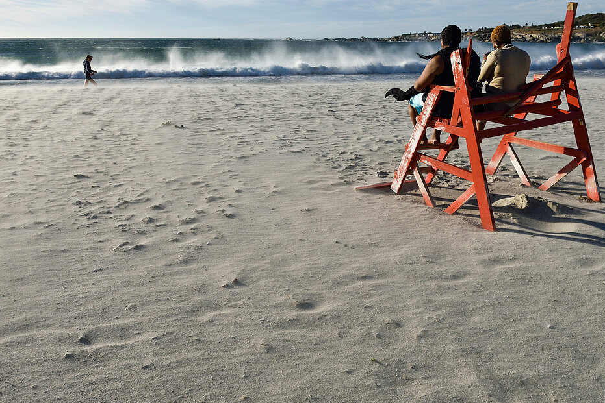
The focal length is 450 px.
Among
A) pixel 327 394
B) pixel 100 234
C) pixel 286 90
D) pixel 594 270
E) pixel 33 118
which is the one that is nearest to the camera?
pixel 327 394

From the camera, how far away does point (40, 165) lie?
5464mm

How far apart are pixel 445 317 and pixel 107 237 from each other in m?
2.59

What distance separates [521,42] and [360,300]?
52.9 m

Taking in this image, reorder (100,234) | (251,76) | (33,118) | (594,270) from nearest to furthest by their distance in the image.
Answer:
(594,270) → (100,234) → (33,118) → (251,76)

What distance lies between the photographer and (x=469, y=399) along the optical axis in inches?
74.5

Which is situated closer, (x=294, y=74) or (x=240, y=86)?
(x=240, y=86)

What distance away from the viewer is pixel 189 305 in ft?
8.66

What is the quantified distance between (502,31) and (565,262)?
2179mm

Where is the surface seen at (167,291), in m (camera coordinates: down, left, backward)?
(0.56, 0.83, -2.79)

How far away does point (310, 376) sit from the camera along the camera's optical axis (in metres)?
2.06

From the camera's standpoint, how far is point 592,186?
409 cm

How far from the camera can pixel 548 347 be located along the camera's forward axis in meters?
2.20

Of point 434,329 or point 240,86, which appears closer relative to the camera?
point 434,329

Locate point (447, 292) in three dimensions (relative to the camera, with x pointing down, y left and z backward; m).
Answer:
(0.56, -0.89, -2.71)

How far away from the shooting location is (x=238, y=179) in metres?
4.94

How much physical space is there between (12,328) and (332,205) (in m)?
2.60

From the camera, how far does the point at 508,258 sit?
310 cm

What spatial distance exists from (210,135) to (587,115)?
269 inches

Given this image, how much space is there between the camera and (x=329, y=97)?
38.0 feet

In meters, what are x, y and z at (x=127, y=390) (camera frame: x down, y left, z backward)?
(0.83, 0.77, -2.00)

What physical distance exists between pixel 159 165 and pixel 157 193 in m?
1.06

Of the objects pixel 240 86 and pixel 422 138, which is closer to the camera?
pixel 422 138
